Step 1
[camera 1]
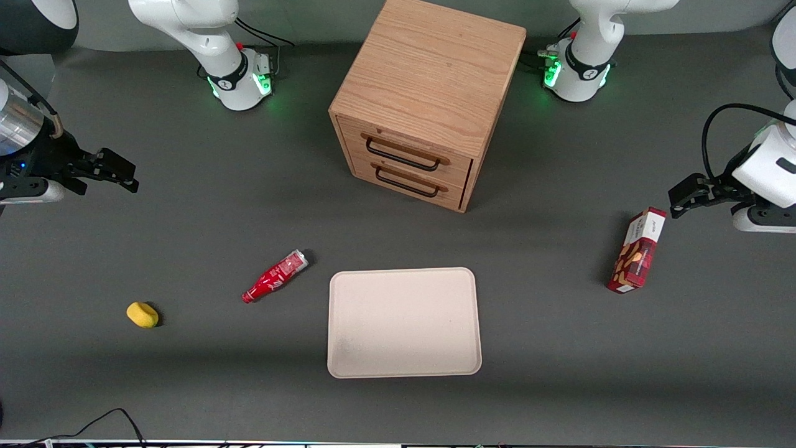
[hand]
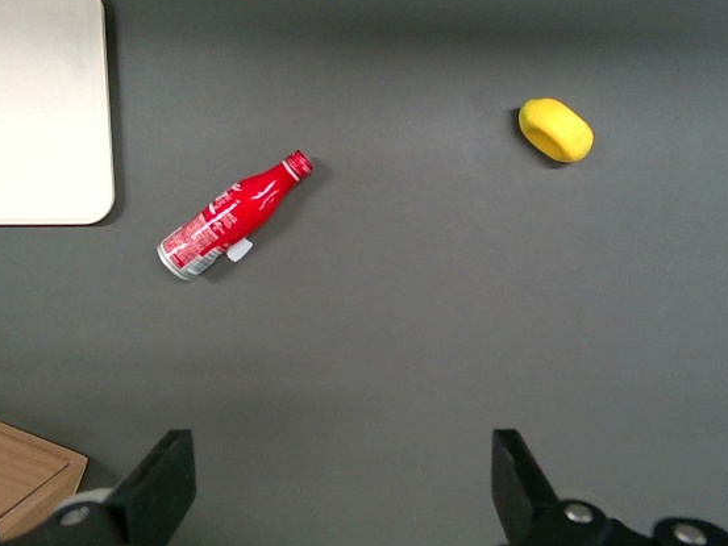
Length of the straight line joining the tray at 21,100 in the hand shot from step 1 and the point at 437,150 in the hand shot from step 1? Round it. 19 inches
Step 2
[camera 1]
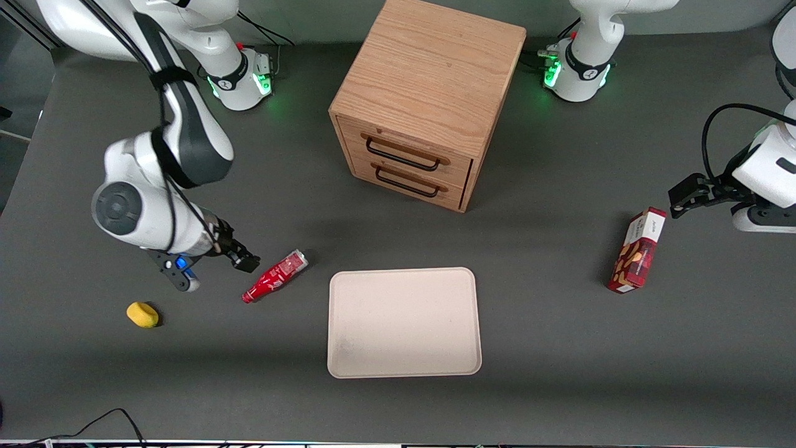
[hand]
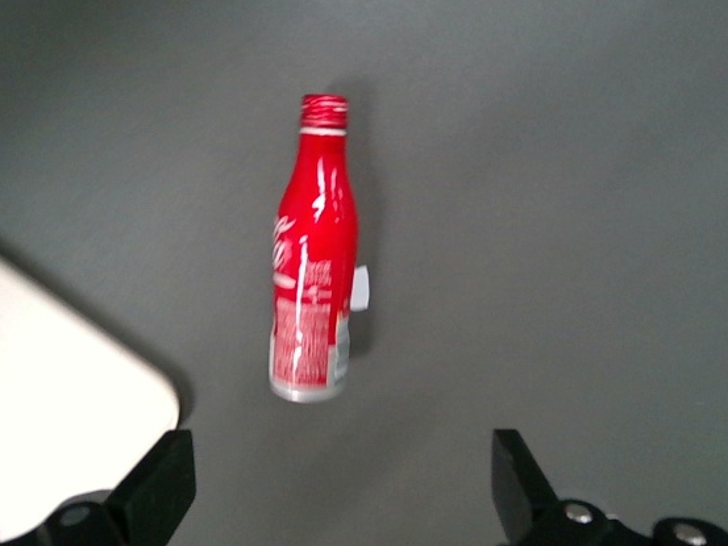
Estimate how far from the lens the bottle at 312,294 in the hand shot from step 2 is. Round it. 12 inches
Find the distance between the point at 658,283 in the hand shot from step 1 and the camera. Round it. 23 inches
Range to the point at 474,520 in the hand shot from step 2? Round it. 16 inches
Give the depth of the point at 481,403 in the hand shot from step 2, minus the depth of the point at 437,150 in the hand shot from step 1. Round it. -8 inches
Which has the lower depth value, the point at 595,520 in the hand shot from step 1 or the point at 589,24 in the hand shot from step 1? the point at 595,520 in the hand shot from step 1
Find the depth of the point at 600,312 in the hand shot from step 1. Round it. 24 inches
